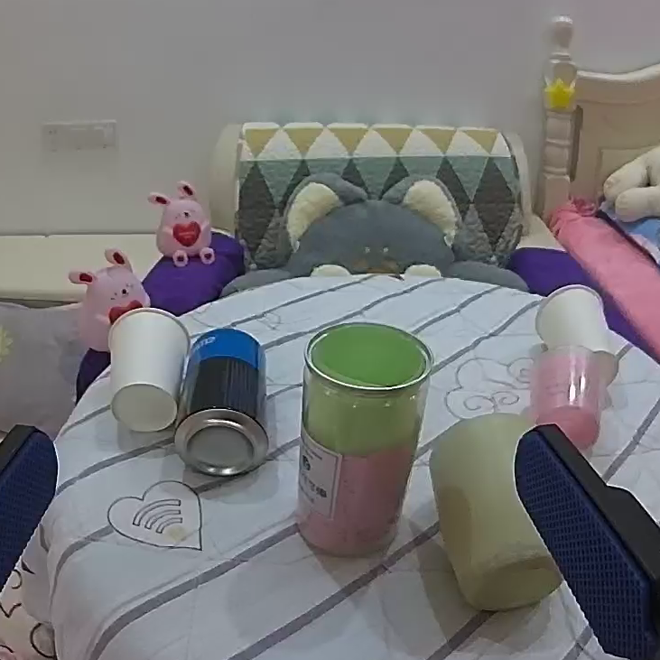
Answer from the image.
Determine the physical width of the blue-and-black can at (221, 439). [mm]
58 millimetres
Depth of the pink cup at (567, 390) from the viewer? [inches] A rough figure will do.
14 inches
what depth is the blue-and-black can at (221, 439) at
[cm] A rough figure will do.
36 centimetres
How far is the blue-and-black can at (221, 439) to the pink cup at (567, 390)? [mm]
251 millimetres
